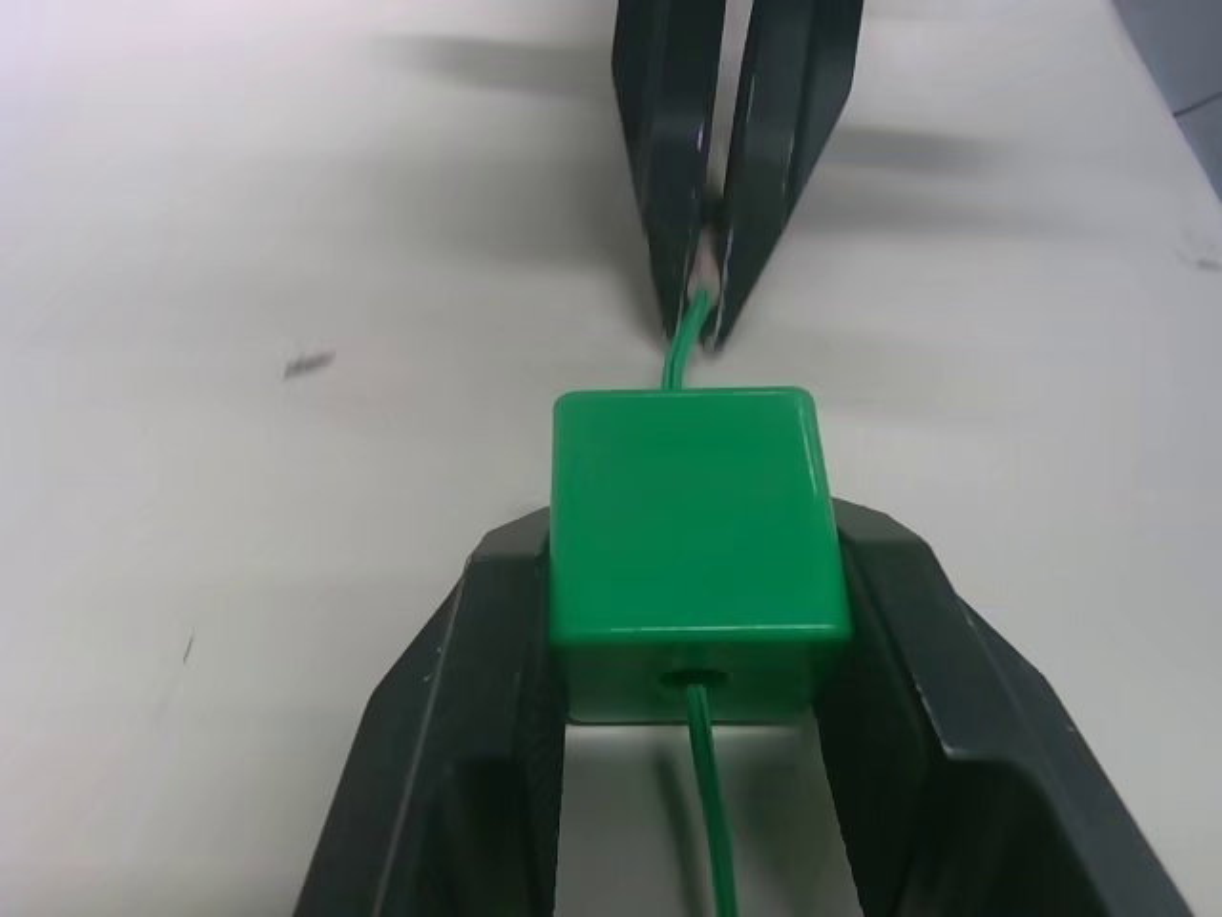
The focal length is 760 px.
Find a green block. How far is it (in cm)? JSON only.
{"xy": [697, 572], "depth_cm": 7.2}
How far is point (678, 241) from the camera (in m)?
0.112
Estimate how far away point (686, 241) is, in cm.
11.2
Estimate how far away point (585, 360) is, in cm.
11.6
